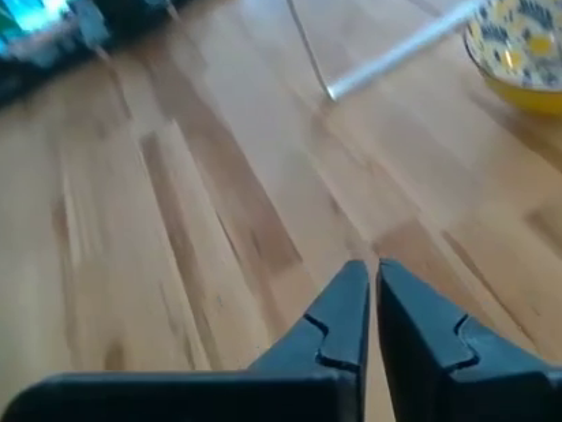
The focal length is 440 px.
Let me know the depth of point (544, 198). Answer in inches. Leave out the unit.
10.6
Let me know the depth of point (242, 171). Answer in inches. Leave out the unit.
15.4
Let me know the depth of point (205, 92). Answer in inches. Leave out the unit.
18.8
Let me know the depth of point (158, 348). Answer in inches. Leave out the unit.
12.7
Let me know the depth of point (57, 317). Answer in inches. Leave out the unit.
14.9
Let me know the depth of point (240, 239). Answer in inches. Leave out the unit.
13.8
